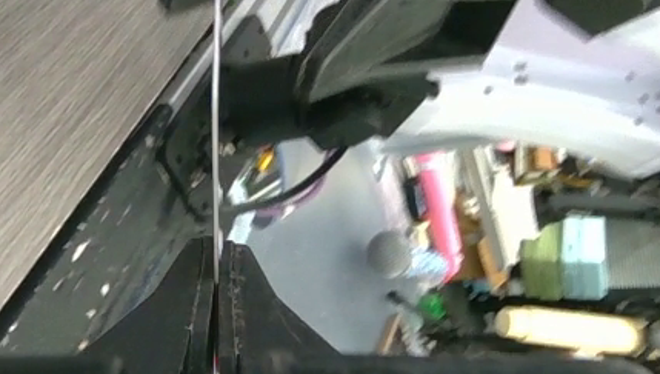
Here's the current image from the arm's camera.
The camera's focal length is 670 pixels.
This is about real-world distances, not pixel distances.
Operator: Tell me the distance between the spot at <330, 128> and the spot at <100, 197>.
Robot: 15.1 centimeters
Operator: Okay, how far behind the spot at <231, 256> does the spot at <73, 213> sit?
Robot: 21.6 centimeters
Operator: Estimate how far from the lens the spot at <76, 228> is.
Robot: 34.2 centimeters
